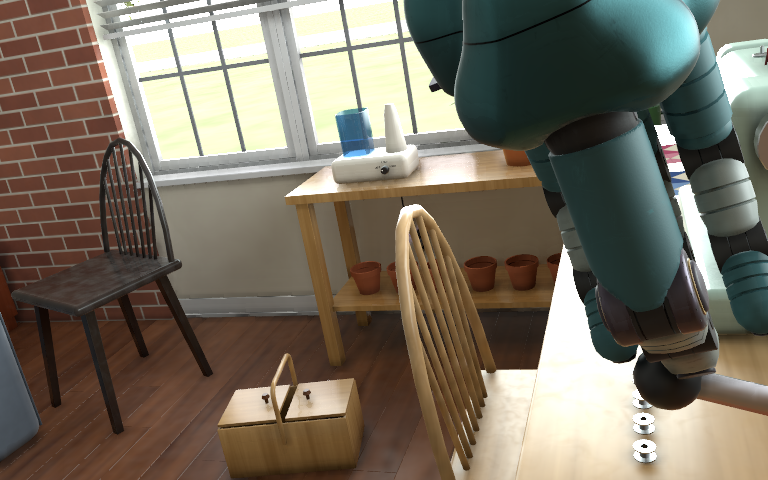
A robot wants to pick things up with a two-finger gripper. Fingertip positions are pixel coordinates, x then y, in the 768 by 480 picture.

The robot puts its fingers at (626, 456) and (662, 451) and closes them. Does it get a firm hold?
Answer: Yes

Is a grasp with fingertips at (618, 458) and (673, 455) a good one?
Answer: Yes

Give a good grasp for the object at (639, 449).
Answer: [[621, 453], [668, 455]]

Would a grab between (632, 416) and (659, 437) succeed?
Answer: Yes

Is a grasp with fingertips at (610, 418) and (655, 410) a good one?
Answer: No

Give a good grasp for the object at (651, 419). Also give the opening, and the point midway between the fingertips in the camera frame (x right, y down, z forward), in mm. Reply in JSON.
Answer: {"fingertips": [[621, 426], [665, 427]], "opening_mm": 42, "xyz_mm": [261, 188, 735]}

